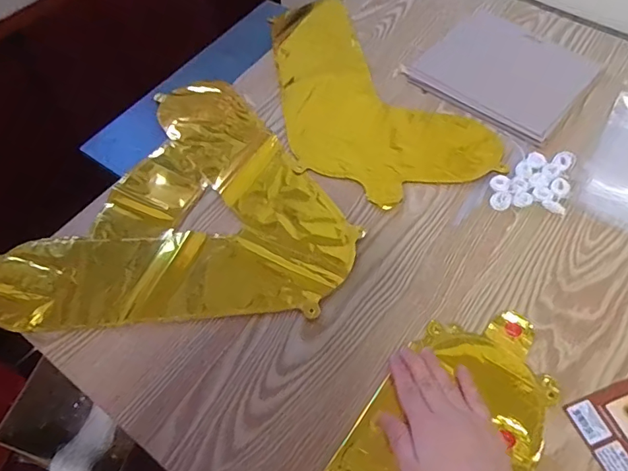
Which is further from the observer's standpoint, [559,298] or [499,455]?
[559,298]

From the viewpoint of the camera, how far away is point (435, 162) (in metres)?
0.59

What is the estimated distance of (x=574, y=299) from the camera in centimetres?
50.2

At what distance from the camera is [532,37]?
0.72 meters

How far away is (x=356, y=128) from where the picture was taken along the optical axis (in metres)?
0.62

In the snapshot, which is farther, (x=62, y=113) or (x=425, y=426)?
(x=62, y=113)

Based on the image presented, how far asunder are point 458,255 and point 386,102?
0.24 meters

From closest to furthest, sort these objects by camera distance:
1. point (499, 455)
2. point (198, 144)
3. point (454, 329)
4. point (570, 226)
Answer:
1. point (499, 455)
2. point (454, 329)
3. point (570, 226)
4. point (198, 144)

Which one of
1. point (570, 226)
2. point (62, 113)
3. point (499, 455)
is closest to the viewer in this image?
point (499, 455)

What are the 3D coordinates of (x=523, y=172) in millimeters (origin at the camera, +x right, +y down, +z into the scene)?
(240, -73, 575)

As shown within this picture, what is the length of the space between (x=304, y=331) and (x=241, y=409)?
0.09 m

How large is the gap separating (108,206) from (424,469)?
1.375ft

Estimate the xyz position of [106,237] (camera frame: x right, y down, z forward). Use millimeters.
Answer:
(-229, 2, 529)

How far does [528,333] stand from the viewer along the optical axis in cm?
47.9

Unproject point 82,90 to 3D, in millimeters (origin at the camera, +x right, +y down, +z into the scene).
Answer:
(-466, -292, 959)

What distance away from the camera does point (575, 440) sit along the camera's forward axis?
0.43 metres

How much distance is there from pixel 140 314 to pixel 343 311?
0.20 meters

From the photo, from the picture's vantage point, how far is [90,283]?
49.2 cm

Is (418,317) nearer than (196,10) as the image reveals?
Yes

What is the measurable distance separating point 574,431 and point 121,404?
402mm

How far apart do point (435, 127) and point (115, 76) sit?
2.339ft

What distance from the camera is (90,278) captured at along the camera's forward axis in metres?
0.49

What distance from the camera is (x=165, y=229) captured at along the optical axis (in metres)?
0.53
